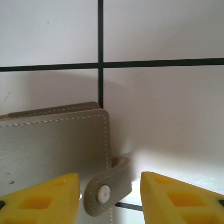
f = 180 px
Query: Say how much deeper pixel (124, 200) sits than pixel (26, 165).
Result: approximately 1.3 inches
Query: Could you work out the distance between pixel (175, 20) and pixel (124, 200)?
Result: approximately 4.9 inches
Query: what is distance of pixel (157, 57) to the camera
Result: approximately 4.6 inches
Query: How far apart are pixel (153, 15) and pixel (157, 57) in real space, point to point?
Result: approximately 1.0 inches
